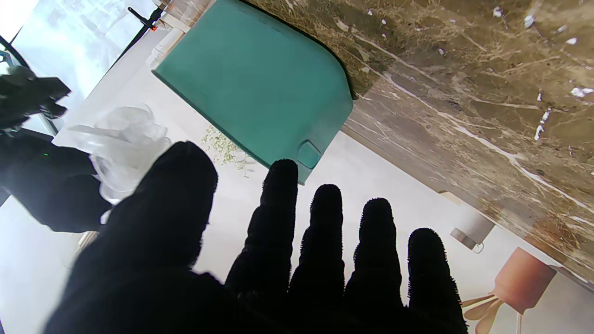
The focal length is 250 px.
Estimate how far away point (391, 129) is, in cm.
38.2
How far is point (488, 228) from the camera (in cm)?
50.2
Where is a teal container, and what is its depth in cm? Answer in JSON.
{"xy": [258, 78], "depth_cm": 28.4}
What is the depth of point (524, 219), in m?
0.337
